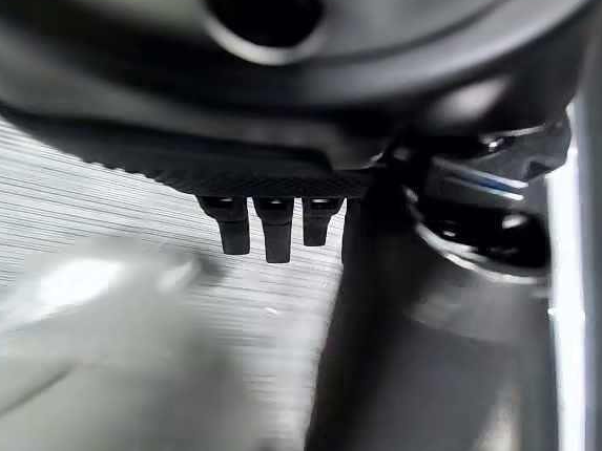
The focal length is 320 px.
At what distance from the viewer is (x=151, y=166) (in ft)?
0.243

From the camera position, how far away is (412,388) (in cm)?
7.5

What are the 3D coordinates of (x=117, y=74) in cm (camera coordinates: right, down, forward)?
(-3.0, -2.5, 5.6)

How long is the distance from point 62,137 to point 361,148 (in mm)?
60

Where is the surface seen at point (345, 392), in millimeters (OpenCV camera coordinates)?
(11, 43, 80)

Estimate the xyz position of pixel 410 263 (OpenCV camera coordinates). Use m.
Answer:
(0.025, 0.009, 0.072)

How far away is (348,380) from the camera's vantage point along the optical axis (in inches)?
3.14

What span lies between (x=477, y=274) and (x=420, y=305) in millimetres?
14

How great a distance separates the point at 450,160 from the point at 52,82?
0.241 ft

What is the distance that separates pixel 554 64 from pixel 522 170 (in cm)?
2.1

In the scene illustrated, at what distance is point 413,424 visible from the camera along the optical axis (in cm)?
7.7

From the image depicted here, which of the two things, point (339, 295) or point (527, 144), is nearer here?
point (527, 144)

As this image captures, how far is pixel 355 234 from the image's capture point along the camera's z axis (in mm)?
85

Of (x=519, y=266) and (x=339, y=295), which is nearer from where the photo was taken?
(x=519, y=266)

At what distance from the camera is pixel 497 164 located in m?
0.065

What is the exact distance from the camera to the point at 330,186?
77 millimetres

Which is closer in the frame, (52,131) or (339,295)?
(52,131)

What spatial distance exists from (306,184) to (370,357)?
0.045 meters

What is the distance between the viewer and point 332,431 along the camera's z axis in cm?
8.4

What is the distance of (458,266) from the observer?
0.067 m

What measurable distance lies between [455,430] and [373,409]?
0.021m
